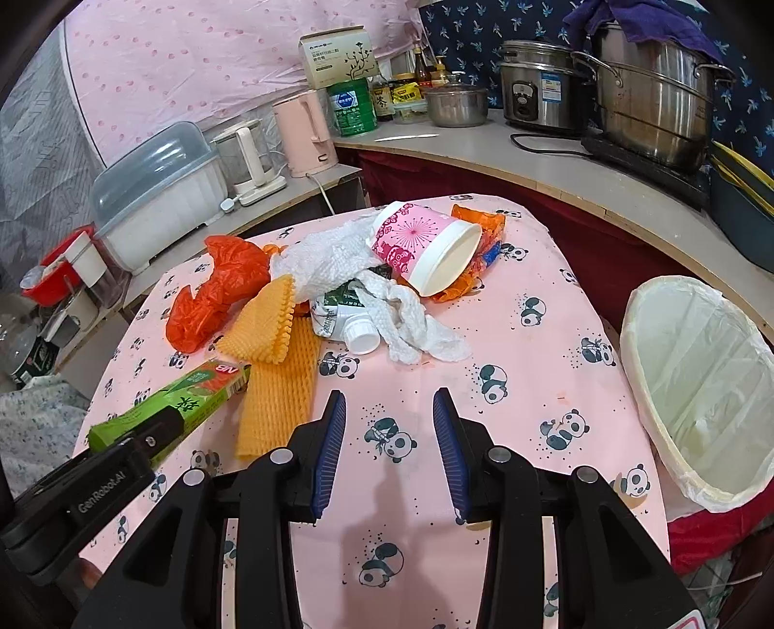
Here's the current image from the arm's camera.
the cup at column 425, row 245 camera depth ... 23.9 centimeters
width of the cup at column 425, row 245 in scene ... 9.1 centimeters
